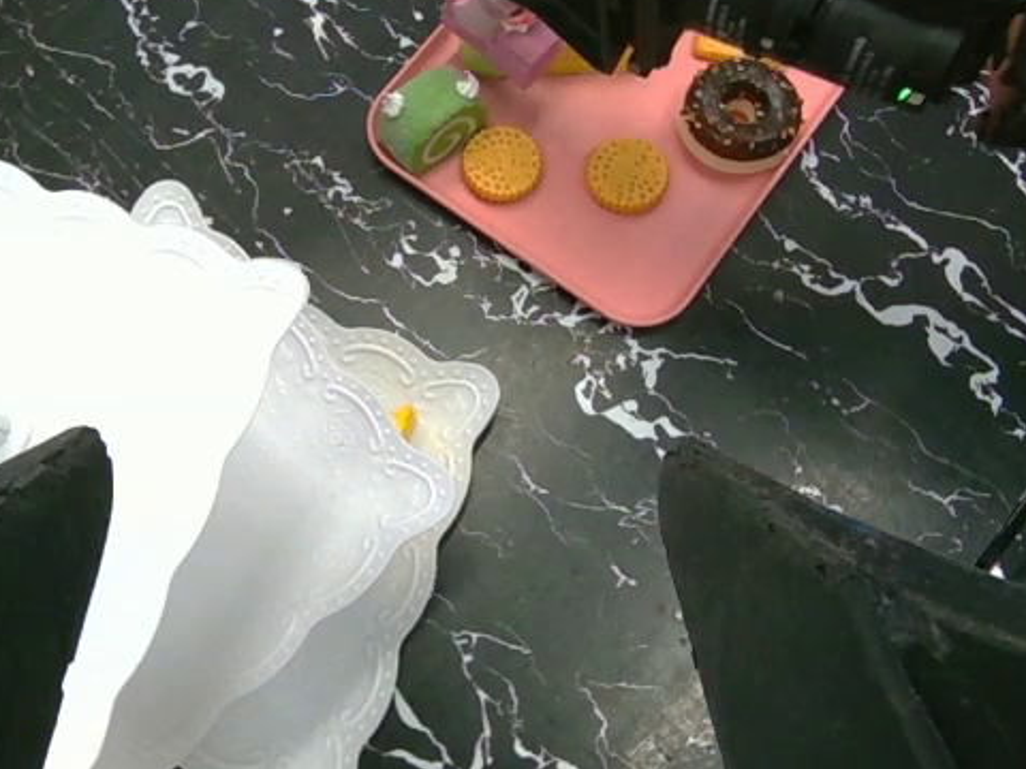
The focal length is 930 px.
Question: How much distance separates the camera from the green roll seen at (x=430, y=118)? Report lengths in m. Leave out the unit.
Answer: 0.519

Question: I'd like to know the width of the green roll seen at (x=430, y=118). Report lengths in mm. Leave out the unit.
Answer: 61

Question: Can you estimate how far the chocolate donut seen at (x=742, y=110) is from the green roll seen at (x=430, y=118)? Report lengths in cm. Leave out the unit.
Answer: 18.6

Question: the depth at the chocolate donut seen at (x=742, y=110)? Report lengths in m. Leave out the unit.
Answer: 0.541

